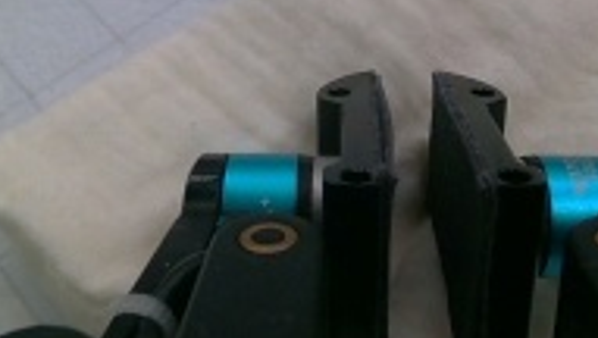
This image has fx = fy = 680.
At what distance from the camera does pixel (73, 289) appear?
Options: 12.4 inches | 3.5 inches | 6.6 inches
=> 3.5 inches
Tell me the distance between the camera and pixel (233, 195).
Options: 5.9 inches | 3.1 inches
=> 3.1 inches
Okay, pixel (201, 67) versus pixel (264, 276): which one's closer to the camera?
Options: pixel (264, 276) | pixel (201, 67)
=> pixel (264, 276)
Where along the depth axis is pixel (192, 208), counting from the camera?
Options: 1.7 inches | 3.1 inches
=> 3.1 inches
Find the depth of pixel (189, 104).
Options: 8.6 inches | 2.7 inches | 5.9 inches | 4.0 inches
=> 4.0 inches
Give me the range from the camera to pixel (32, 161).
Options: 2.1 inches | 3.8 inches | 0.6 inches | 1.1 inches
=> 3.8 inches
Can you measure pixel (32, 161) to pixel (233, 195)?
Options: 0.5 inches | 1.4 inches | 0.9 inches
=> 1.4 inches
